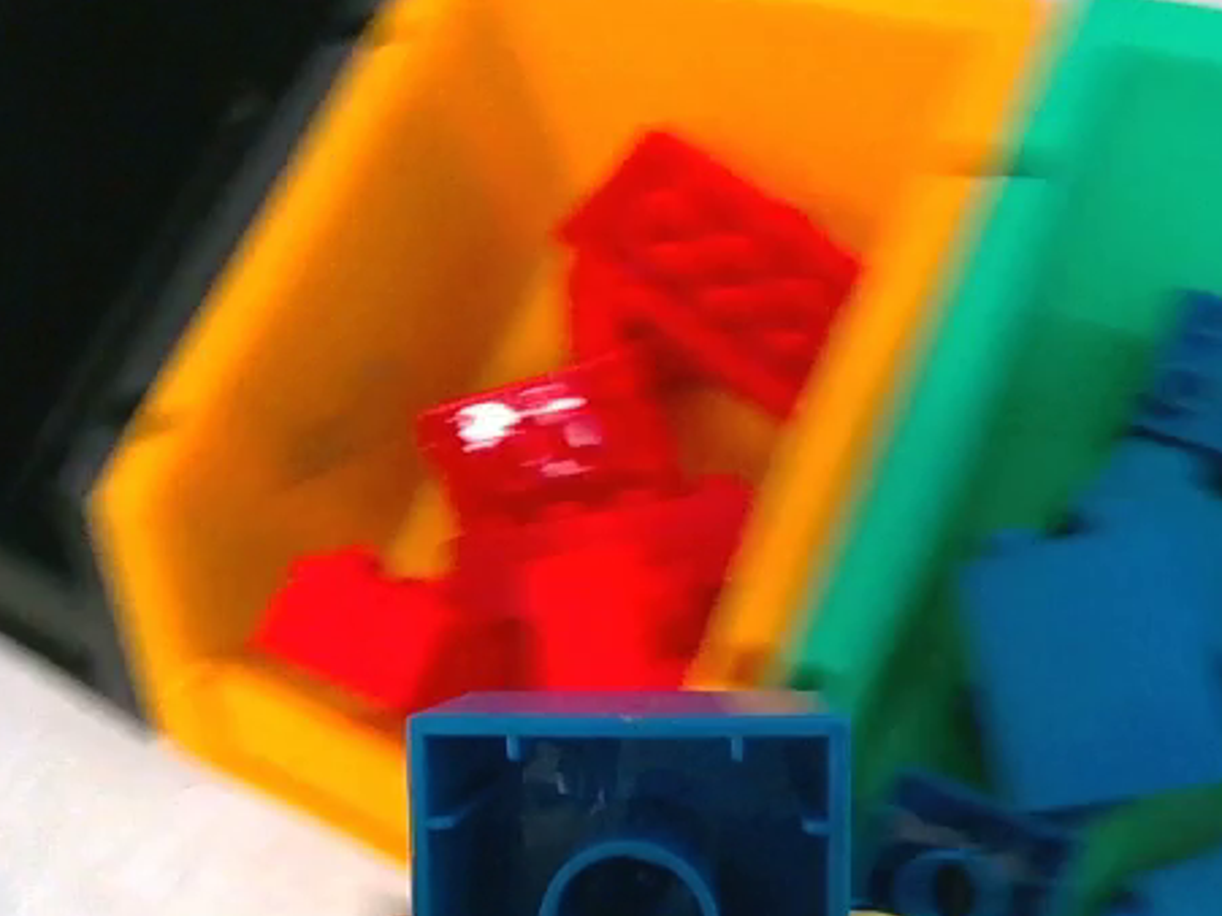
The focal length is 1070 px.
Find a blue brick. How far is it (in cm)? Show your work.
Position in the image: (968, 865)
Edge pixels: (874, 832), (1067, 896)
Size in pixels = √((1067 - 874)² + (896 - 832)²) = 203 px
Actual size ≈ 3.0 cm
Depth = focal length × actual size / size in pixels = 1070 × 3.0 / 203 = 15.8 cm
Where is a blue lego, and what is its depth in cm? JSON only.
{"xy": [667, 906], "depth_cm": 9.2}
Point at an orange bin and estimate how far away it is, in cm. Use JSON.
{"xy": [391, 288], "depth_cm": 22.0}
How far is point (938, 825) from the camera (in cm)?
17.5
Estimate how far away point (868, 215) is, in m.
0.215
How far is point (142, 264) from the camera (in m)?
0.307
